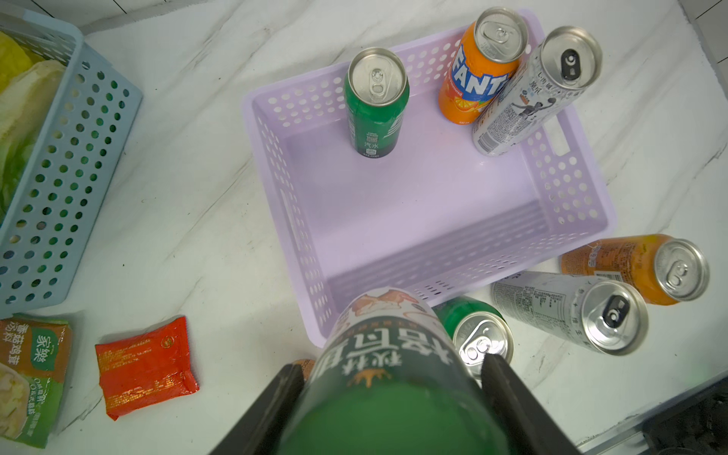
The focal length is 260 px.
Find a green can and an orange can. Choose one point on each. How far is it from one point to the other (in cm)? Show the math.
Green can: pixel (375, 84), depth ≈ 22.8 cm
Orange can: pixel (484, 65), depth ≈ 24.7 cm
Gap across the image ≈ 10.8 cm
Depth gap = 24.7 - 22.8 = 1.9 cm
Straight-line distance = √(gap across the image² + depth gap²) = √(10.8² + 1.9²) = 11.0 cm
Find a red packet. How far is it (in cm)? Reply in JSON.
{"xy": [145, 372], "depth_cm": 28.7}
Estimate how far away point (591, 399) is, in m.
0.328
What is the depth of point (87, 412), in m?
0.298
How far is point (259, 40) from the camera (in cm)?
34.7
